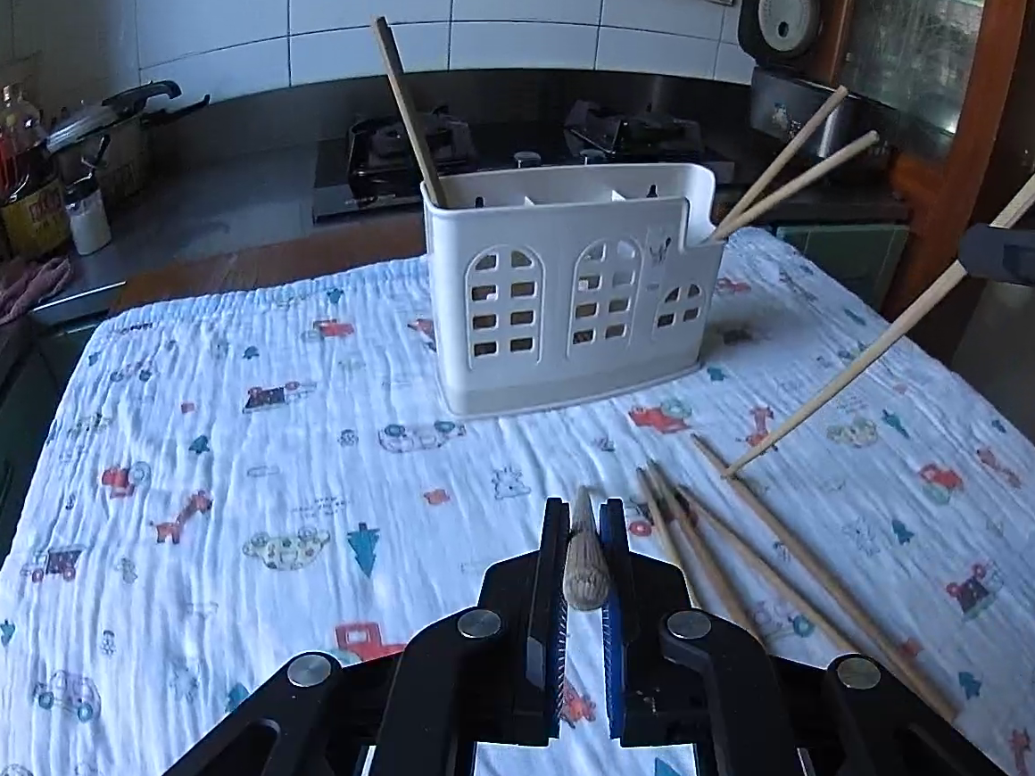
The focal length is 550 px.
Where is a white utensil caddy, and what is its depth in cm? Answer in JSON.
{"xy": [572, 281], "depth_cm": 31.2}
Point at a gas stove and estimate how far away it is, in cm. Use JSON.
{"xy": [368, 169], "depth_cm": 75.1}
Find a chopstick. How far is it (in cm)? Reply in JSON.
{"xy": [389, 39], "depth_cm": 21.1}
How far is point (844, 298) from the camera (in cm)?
54.4
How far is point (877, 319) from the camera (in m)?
0.519
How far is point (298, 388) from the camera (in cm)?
35.6
